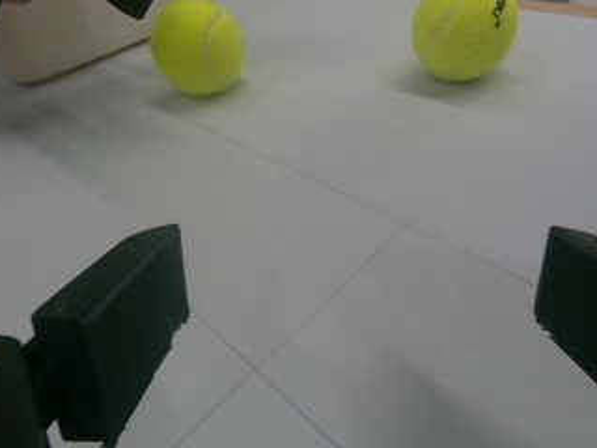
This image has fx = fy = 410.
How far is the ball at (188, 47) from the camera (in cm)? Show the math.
Real size: about 6.2 cm
Opposite edges: (152, 47), (243, 47)
Apparent size = 243 - 152 = 91 px
Depth = focal length * real size / apparent size = 410 * 6.2 / 91 = 27.9 cm
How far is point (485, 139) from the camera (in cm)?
23.1
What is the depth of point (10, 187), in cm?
25.2
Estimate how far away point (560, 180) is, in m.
0.199
